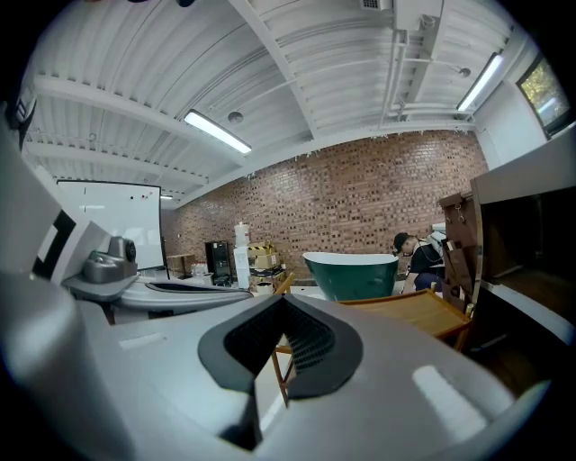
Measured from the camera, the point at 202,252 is 365 cm away.
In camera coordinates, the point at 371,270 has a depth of 138 cm.
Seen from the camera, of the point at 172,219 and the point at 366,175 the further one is the point at 172,219.
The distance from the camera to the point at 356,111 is 177 cm.
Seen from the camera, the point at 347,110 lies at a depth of 177 cm.
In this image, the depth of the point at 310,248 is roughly 237 cm.
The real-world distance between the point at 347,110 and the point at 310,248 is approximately 254 cm.
